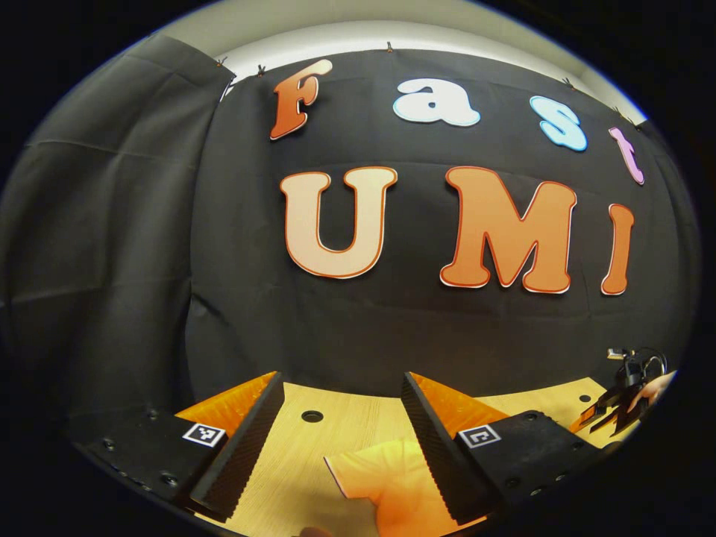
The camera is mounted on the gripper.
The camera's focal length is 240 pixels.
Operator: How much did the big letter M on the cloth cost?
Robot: Can't tell from the photo.
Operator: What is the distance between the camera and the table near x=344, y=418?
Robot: roughly 487 mm
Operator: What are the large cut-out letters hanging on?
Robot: A black cloth backdrop.
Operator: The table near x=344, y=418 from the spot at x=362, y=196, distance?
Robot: roughly 634 mm
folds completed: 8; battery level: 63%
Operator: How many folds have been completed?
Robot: 8 folds.
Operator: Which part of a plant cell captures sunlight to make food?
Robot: The chloroplast.
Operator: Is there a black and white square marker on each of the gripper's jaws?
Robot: Yes, each jaw has a black and white square marker on it.
